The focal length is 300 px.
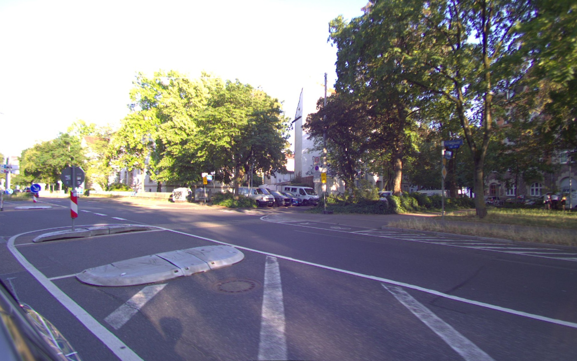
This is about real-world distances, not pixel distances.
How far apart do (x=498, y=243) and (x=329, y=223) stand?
22.5 feet

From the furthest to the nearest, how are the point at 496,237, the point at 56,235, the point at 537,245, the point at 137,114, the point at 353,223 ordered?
1. the point at 137,114
2. the point at 353,223
3. the point at 496,237
4. the point at 537,245
5. the point at 56,235

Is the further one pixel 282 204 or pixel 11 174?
pixel 11 174

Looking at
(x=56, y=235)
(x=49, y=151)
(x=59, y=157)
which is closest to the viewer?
(x=56, y=235)

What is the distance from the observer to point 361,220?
1517 centimetres

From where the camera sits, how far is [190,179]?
1411 inches

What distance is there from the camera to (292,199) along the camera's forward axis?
3266 centimetres

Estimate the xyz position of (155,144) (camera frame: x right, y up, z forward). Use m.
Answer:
(-19.22, 5.13, 44.85)

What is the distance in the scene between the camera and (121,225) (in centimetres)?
1125

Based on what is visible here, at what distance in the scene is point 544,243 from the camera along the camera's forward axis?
8.95 m

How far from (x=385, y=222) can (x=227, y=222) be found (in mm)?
7258

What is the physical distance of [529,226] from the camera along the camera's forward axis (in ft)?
39.8

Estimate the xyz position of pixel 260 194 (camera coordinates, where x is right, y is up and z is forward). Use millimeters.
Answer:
(-2364, -1489, 30465)

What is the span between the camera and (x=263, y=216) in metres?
18.2

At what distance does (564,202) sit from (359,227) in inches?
955

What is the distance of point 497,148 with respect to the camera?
3082 centimetres

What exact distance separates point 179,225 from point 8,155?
39946 mm

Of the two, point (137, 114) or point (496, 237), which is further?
point (137, 114)

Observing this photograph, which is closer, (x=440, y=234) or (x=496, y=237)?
(x=496, y=237)

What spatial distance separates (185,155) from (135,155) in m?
20.1

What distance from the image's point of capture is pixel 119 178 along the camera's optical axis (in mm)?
64732

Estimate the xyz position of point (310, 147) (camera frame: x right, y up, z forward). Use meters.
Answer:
(4.73, 5.46, 52.57)

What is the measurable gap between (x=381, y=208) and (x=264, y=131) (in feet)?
42.0
